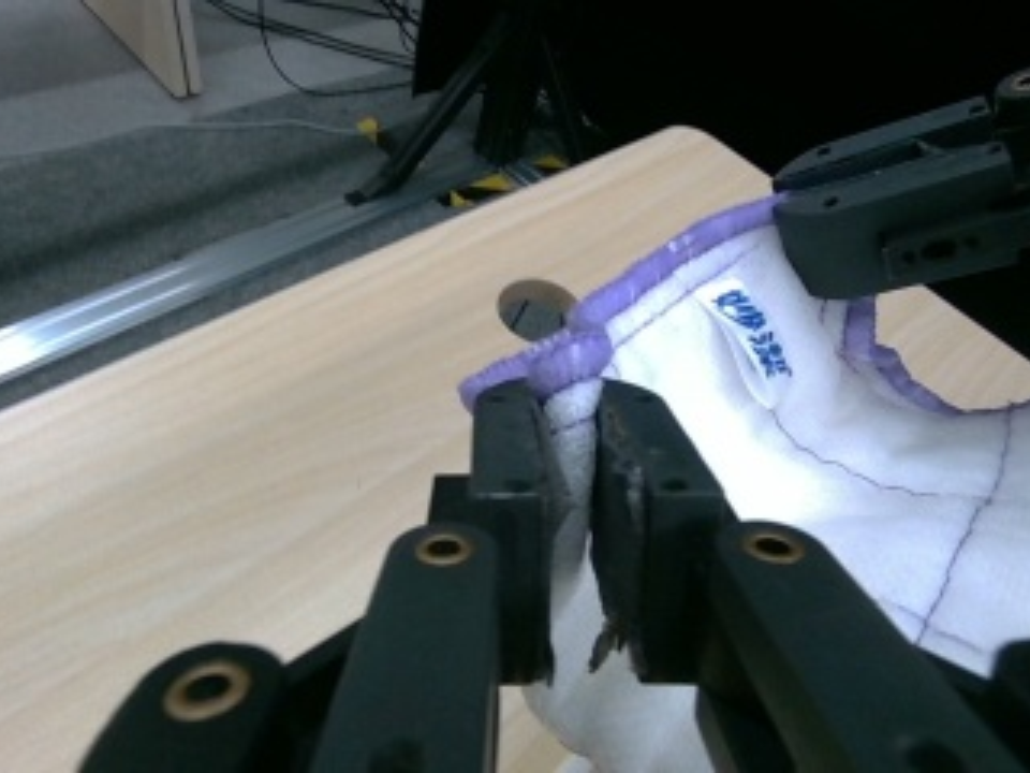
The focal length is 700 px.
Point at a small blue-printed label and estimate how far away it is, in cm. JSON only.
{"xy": [748, 330], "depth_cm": 13.1}
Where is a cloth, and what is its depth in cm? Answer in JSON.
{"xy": [999, 516], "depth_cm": 11.1}
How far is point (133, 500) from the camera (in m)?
0.28
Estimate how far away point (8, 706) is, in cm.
22.6
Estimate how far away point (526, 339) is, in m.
0.37
